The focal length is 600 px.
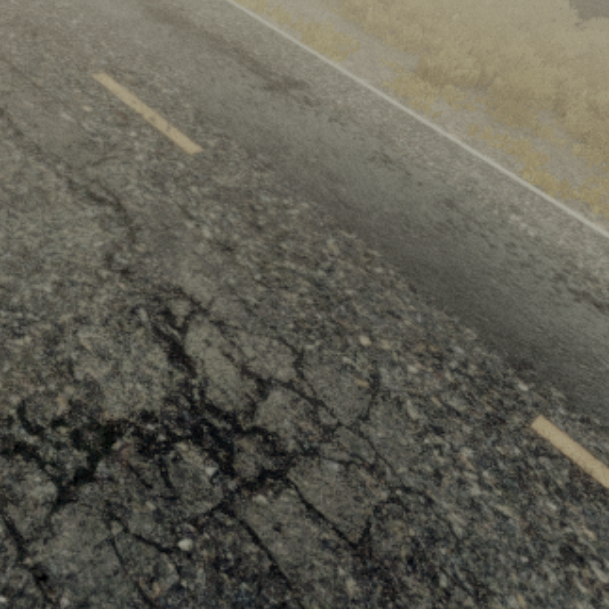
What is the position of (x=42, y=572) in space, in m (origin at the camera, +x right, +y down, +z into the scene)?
(-1.23, 1.26, 2.63)

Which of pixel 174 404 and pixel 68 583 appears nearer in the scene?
pixel 68 583

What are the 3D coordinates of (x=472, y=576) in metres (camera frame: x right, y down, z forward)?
(0.86, 1.47, 3.48)

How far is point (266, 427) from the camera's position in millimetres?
3644

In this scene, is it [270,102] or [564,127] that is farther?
[564,127]

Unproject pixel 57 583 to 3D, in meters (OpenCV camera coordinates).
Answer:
(-1.15, 1.30, 2.63)

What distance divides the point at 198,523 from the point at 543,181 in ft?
21.2

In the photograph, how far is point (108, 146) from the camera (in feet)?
16.6

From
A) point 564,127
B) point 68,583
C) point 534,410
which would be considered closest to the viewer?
point 68,583

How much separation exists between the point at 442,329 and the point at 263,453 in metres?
2.00

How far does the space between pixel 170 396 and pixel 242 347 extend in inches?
25.9

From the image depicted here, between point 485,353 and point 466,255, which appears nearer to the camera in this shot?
point 485,353

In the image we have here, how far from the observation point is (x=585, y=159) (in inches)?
367

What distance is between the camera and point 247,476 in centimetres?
337

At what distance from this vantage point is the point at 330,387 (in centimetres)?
405

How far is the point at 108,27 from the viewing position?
6.74 meters

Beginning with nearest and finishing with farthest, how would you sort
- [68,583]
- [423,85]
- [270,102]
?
[68,583]
[270,102]
[423,85]

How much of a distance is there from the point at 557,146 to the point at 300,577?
7.92 m

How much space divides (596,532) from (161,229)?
3472 millimetres

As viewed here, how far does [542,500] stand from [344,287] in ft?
6.30

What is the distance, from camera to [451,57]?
10.0 meters

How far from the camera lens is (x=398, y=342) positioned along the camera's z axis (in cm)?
461

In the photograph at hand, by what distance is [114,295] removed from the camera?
392 centimetres
